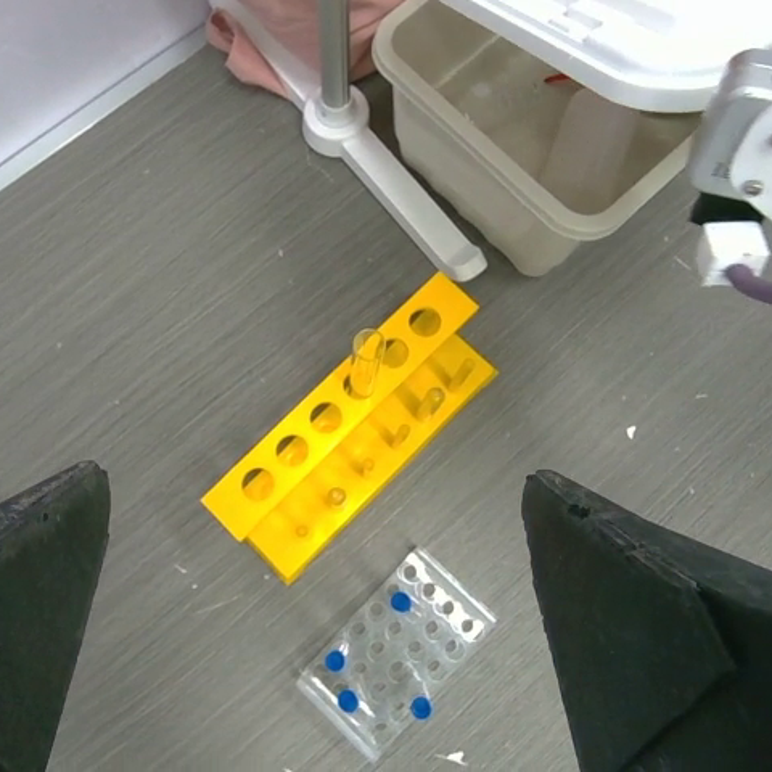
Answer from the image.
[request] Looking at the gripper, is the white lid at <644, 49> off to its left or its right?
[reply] The white lid at <644, 49>? right.
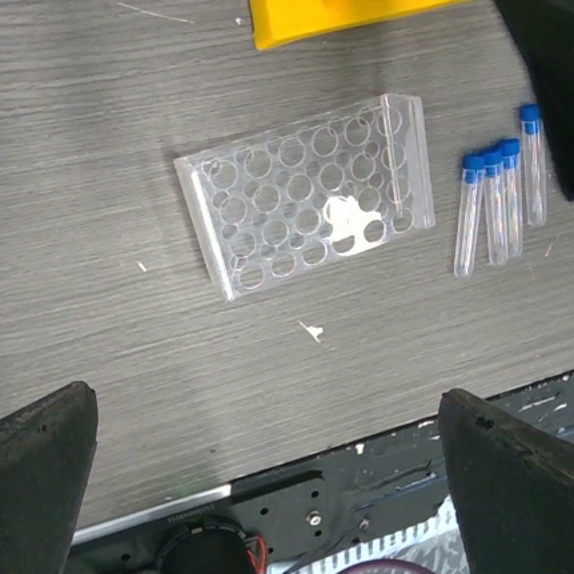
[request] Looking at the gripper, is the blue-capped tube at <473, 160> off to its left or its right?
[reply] The blue-capped tube at <473, 160>? right.
